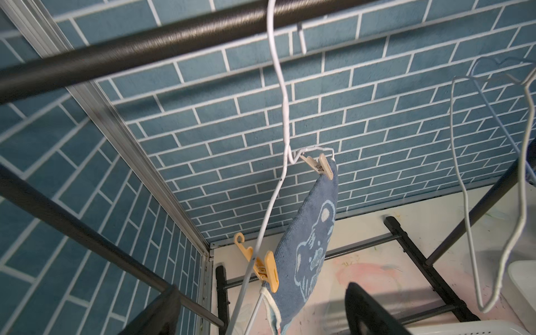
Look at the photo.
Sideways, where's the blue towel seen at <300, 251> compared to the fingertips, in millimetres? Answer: Probably 57 mm right.
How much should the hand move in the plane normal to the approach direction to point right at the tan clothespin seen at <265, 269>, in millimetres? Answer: Shift 3 mm right and 89 mm down.
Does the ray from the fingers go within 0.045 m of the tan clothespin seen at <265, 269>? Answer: No
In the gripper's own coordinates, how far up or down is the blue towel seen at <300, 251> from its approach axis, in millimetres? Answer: The gripper should go 128 mm down.
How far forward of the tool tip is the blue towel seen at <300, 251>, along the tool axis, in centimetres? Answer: Roughly 14.1 cm.
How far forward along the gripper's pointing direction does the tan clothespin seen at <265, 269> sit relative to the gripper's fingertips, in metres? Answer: It's 0.082 m.
